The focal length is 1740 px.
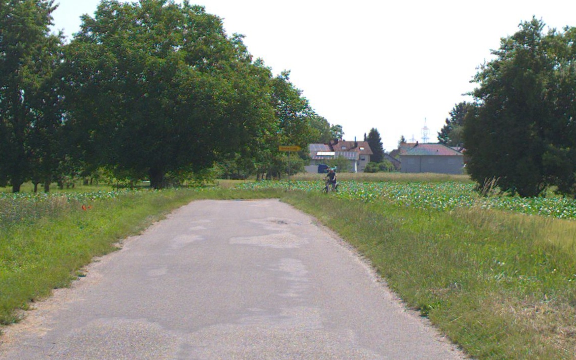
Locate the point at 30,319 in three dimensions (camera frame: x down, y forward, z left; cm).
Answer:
(121, 1532, 226)

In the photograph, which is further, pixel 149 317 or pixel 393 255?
pixel 393 255

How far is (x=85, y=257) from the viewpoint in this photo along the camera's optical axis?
23.1 metres

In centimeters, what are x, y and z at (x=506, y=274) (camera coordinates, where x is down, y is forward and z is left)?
(92, 1693, -213)

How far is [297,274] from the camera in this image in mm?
21187

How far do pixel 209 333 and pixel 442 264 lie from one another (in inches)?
245

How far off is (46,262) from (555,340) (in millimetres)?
10660

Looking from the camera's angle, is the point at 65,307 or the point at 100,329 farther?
the point at 65,307

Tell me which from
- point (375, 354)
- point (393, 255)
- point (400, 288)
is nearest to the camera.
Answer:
point (375, 354)

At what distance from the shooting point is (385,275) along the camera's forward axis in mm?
20944

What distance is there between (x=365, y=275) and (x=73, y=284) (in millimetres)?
3724

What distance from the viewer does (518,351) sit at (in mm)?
12209

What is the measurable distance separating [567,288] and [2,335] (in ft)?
18.5

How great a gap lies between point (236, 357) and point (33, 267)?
912cm

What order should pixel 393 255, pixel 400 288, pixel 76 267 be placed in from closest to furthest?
pixel 400 288 → pixel 76 267 → pixel 393 255

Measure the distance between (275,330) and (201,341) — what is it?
106cm

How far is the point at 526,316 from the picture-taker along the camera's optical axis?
14.3 metres

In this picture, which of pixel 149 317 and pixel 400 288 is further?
pixel 400 288

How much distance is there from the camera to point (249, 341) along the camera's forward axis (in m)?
13.6

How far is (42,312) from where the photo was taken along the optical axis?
1629 cm

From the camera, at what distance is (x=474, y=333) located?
13.8 meters

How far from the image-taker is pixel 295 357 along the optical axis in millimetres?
12586

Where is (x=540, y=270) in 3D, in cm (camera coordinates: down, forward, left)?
(95, 1830, -265)
